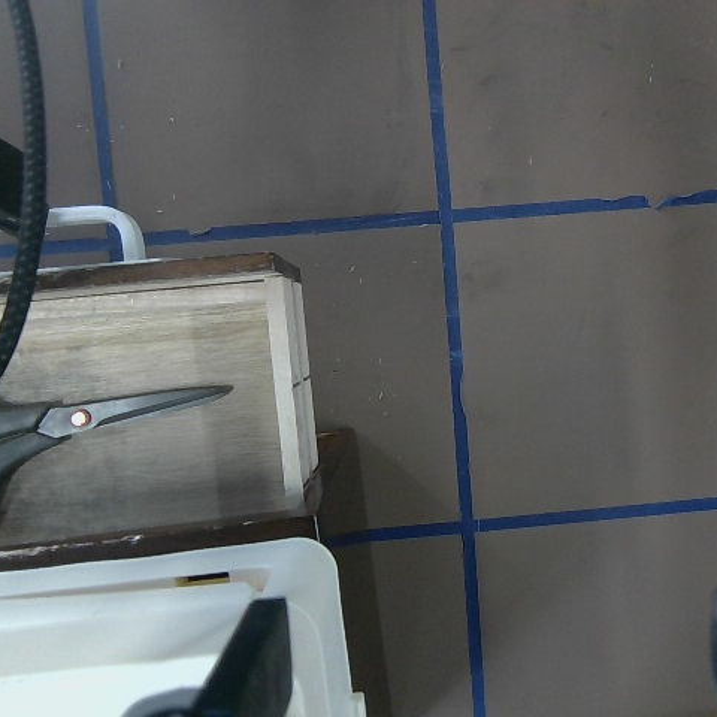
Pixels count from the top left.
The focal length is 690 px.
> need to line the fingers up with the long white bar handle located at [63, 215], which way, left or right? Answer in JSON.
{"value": "left"}
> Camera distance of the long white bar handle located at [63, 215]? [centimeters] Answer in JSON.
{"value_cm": 37.0}
